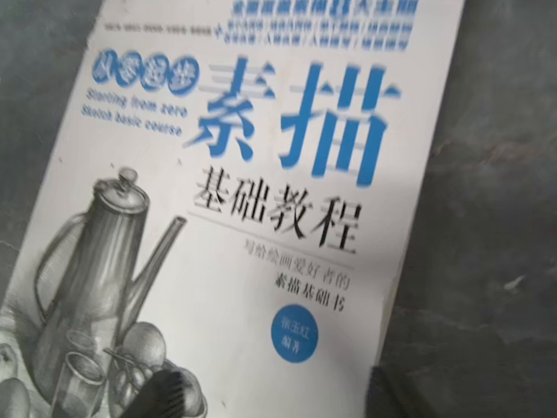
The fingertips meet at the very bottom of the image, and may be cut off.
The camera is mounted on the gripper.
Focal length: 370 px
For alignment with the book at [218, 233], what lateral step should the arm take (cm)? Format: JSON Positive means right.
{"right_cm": -2.5}

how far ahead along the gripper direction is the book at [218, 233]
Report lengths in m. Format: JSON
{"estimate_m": 0.068}

